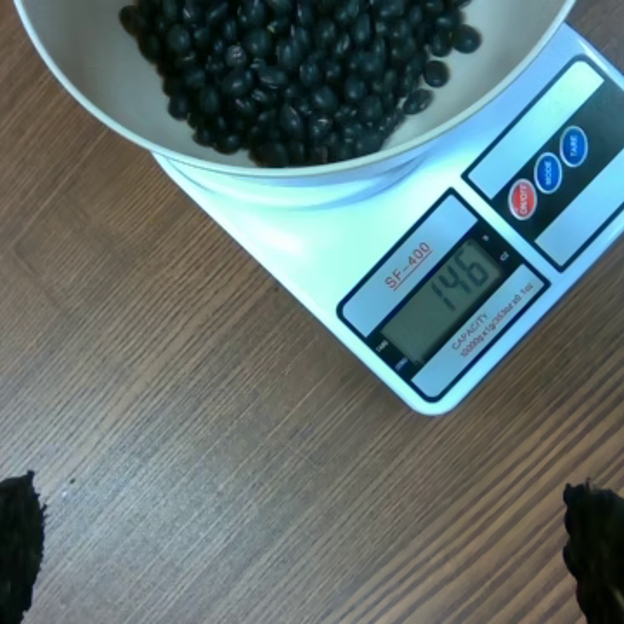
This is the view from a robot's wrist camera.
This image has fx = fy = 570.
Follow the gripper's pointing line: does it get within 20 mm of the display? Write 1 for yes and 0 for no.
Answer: 0
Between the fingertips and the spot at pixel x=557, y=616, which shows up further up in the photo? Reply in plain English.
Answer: In the photo, the fingertips appear further up.
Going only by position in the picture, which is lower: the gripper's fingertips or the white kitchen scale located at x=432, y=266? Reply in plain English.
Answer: The gripper's fingertips are lower in the picture.
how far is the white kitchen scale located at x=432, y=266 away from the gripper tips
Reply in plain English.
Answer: Distance from the fingertips to the white kitchen scale: 145 mm.
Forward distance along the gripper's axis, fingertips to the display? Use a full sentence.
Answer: Along where the gripper points, the separation between its tips and the display is 133 mm.
